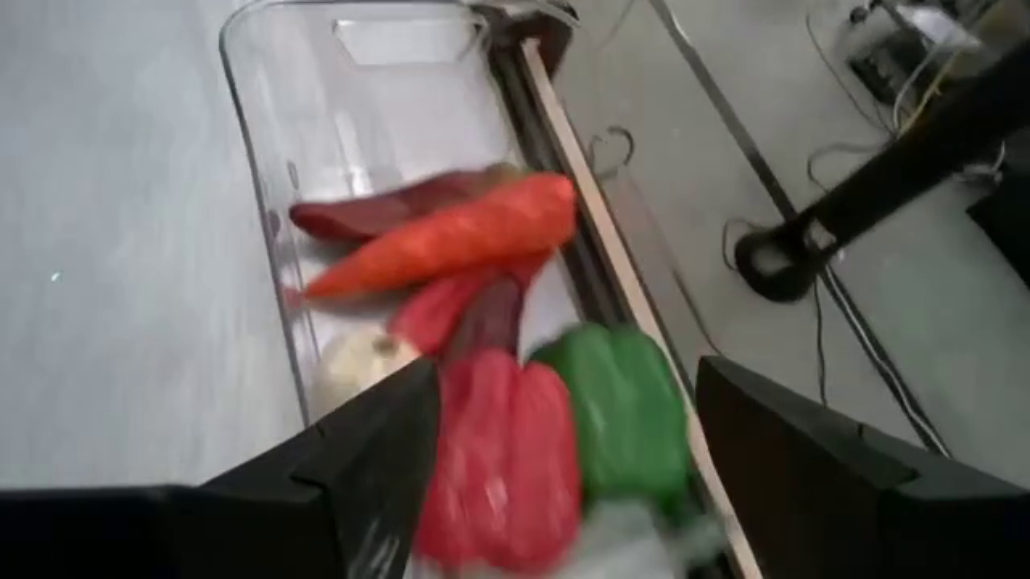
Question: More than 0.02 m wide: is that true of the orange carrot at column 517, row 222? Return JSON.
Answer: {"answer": true}

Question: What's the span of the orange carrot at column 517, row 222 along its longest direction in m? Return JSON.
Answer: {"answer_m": 0.126}

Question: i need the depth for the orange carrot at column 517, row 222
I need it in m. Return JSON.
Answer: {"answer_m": 0.273}

